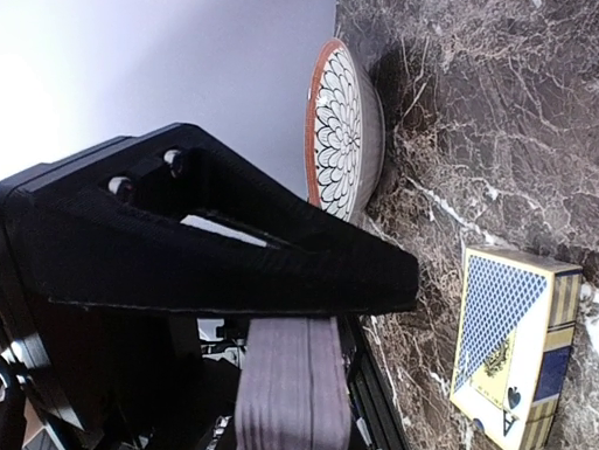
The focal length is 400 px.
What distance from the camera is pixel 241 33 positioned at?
496 millimetres

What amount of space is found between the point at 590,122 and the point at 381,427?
1.070 ft

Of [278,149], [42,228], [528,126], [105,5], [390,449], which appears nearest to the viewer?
[42,228]

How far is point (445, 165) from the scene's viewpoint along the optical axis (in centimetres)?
24.8

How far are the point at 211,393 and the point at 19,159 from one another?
1.912 ft

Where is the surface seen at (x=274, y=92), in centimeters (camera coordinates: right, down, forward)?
(-3.4, -18.7, 54.5)

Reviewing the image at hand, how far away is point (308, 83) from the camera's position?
0.55 meters

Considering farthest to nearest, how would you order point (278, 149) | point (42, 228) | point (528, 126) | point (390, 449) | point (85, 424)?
point (278, 149) → point (390, 449) → point (528, 126) → point (85, 424) → point (42, 228)

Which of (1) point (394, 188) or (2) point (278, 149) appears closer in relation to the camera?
(1) point (394, 188)

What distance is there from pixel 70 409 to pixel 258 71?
1.690 feet

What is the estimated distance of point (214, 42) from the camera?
0.50 meters

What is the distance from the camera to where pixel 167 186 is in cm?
10.2

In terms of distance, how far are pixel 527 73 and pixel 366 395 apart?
0.35 meters

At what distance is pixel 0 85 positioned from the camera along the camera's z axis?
0.45 metres

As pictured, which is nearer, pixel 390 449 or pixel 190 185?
pixel 190 185

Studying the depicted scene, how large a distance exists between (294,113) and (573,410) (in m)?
0.51

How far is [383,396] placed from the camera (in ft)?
1.15

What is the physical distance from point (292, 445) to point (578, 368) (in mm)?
151

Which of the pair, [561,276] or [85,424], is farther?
[561,276]

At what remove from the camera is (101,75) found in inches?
19.16

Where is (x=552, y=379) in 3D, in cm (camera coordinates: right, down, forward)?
(11.0, 6.7, 14.1)

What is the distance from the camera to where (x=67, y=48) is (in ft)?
1.50

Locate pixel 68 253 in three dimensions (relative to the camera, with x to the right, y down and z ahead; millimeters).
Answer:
(-43, 5, 66)
